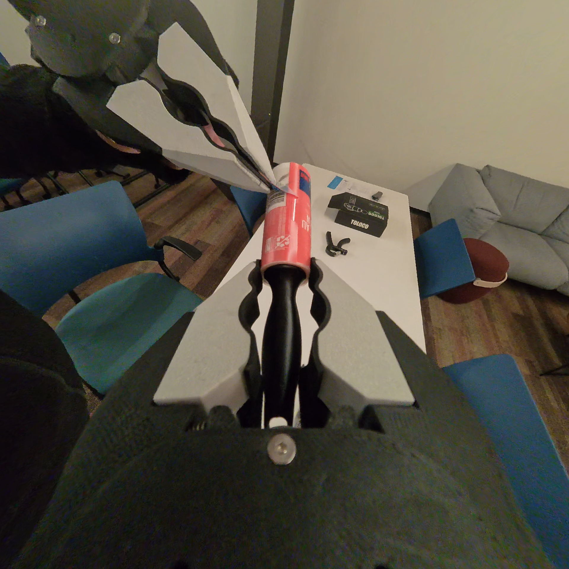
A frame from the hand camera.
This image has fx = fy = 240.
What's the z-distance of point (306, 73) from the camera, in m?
Looks like 2.383 metres.
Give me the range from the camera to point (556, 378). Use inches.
It's about 67.9 inches away.
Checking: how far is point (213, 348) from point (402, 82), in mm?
I'd say 3058 millimetres.
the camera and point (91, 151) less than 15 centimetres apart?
no
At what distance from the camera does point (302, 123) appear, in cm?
Roughly 270.1 centimetres.
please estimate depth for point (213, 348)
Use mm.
Looks like 77 millimetres.
